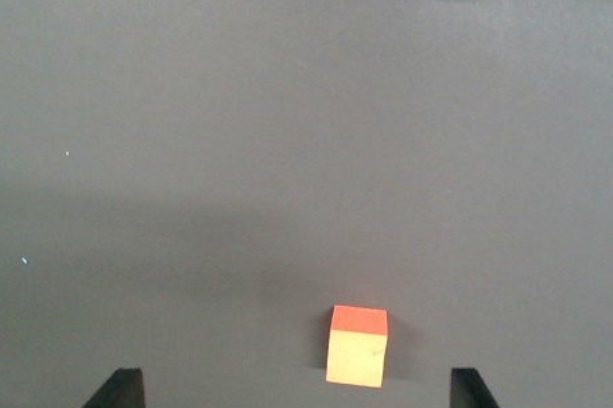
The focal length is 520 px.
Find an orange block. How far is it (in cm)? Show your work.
Location: (359, 329)
Edges: (353, 383), (362, 307)
Span in the image = sqrt((362 - 353)^2 + (383 - 307)^2) = 77 px
True span ≈ 8.3 cm
Depth = focal length * true span / span in the image = 520 * 8.3 / 77 = 56.1 cm
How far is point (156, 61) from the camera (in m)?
0.56
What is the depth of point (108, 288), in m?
0.63
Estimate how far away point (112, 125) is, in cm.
58.0
